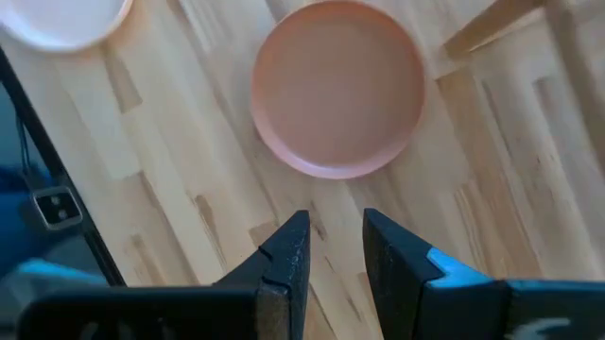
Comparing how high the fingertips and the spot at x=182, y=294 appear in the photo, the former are higher.
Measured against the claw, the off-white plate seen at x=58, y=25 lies left.
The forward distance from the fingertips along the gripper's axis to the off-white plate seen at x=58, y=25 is 30.2 centimetres.
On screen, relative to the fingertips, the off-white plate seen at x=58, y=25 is higher.
